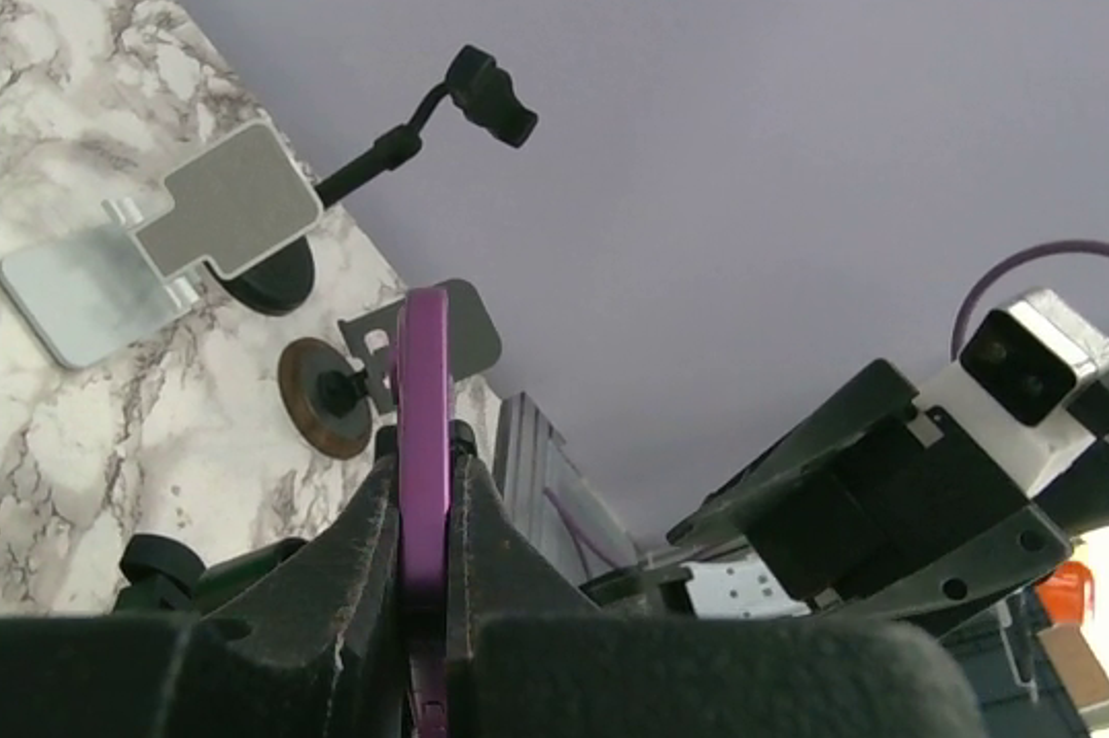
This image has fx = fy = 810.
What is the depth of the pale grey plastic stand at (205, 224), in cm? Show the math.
True size: about 15.8 cm
Edges: (29, 324), (301, 170)
Size in the image = sqrt((301 - 29)^2 + (324 - 170)^2) = 313 px
Distance = focal length * true size / size in the image = 810 * 15.8 / 313 = 40.9 cm
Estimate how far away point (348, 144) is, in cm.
73.3
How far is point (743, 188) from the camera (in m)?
0.725
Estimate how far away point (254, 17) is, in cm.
67.4
